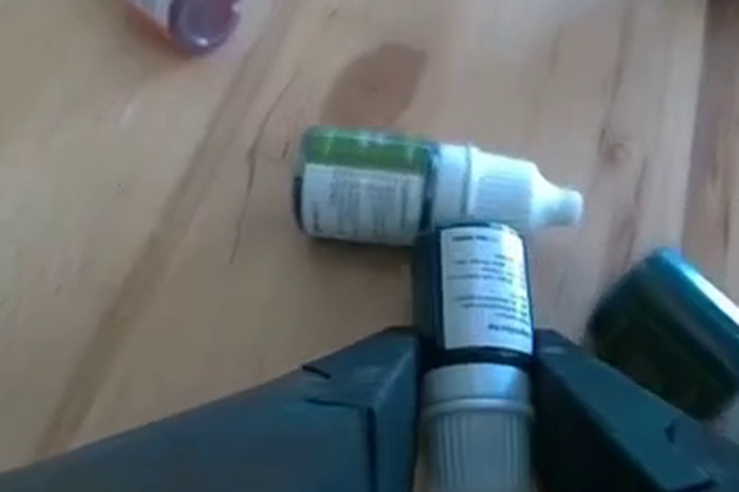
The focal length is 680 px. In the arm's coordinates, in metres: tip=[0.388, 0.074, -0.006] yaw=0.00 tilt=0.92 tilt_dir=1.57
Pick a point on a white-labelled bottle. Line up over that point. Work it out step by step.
White-labelled bottle: at (477, 291)
Where the gripper would land: (479, 358)
Offset right in the image: about -0.001 m
Offset up in the image: about 0.005 m
Image right, in the arm's axes = (cos(yaw), sin(yaw)) = (cos(0.00), sin(0.00)) = (1.000, 0.000)
Image up, in the arm's axes = (-sin(yaw), cos(yaw)) = (0.000, 1.000)
Move = offset right * image right + offset up * image up = -0.001 * (1.000, 0.000) + 0.005 * (0.000, 1.000) = (-0.001, 0.005) m
Target = tip + move = (0.388, 0.074) + (-0.001, 0.005) = (0.387, 0.079) m
Distance to move = sqrt((-0.001)^2 + 0.005^2) = 0.005 m
Lined up already (within 0.02 m)? 0.005 < 0.02, so yes
